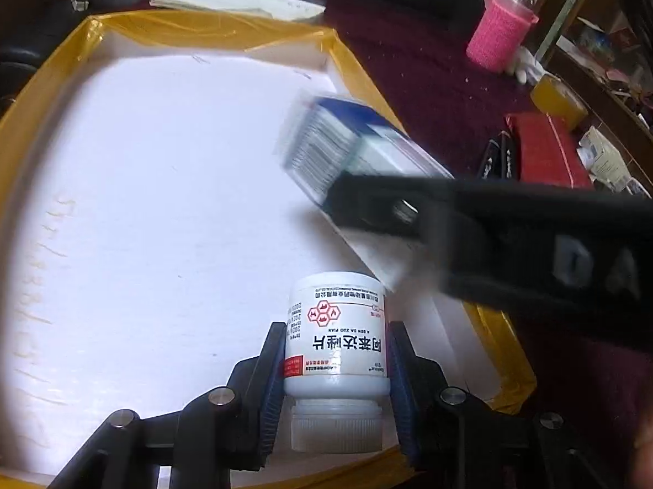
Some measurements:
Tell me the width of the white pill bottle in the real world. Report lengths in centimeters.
Maybe 3.0 centimeters.
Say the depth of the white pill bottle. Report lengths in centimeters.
I'd estimate 8.6 centimeters.
